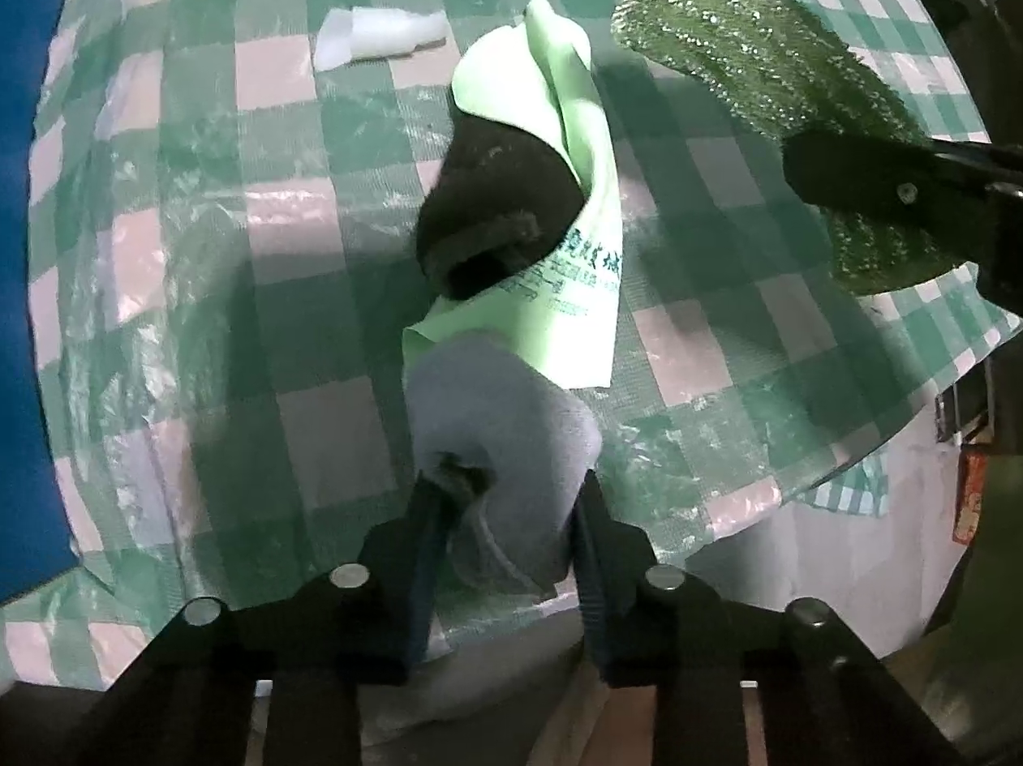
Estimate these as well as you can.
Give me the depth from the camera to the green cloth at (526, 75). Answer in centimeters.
approx. 15.0 cm
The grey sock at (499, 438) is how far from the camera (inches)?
approx. 4.0 in
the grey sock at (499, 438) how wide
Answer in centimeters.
approx. 3.7 cm
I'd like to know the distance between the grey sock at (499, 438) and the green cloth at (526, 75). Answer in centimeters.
approx. 12.2 cm
